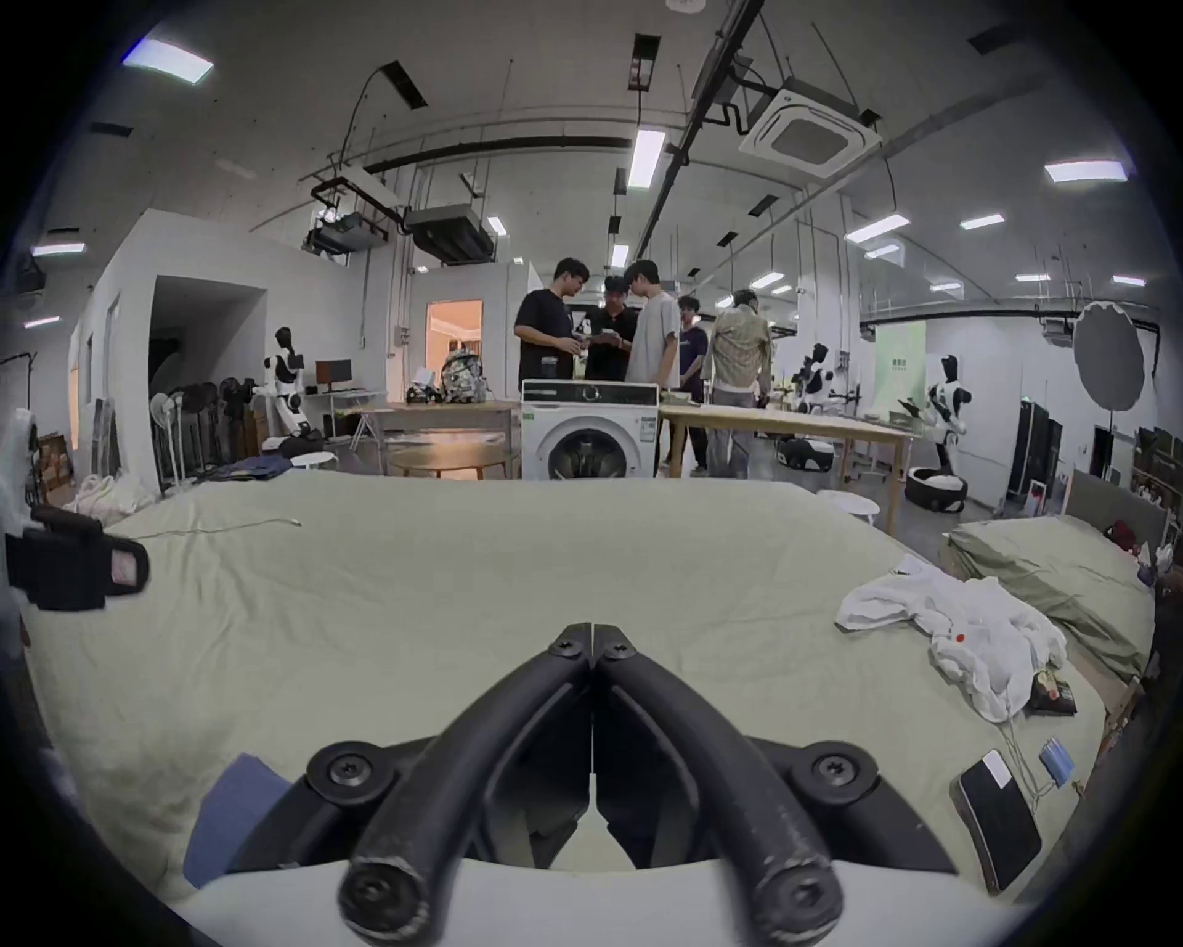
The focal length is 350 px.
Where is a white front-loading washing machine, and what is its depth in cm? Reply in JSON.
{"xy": [581, 429], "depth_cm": 148.4}
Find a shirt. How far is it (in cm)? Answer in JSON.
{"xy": [659, 320], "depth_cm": 195.3}
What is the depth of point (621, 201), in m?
6.36
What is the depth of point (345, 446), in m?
4.31
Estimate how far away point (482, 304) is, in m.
5.78
